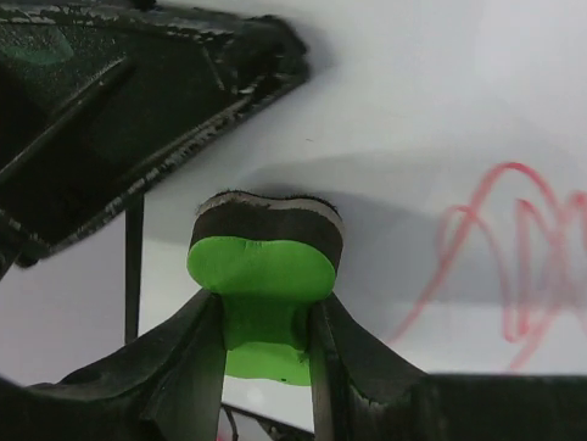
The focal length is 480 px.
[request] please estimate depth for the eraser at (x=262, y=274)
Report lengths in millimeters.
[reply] roughly 113 millimeters
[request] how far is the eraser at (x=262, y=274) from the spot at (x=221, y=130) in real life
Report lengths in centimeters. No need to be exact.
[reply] roughly 3 centimeters
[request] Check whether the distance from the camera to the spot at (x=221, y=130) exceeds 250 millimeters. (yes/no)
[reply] no
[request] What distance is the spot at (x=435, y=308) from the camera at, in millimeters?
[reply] roughly 155 millimeters
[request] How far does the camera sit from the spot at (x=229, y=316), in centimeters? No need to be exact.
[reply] roughly 12 centimeters
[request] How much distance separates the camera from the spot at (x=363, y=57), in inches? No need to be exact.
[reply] roughly 4 inches
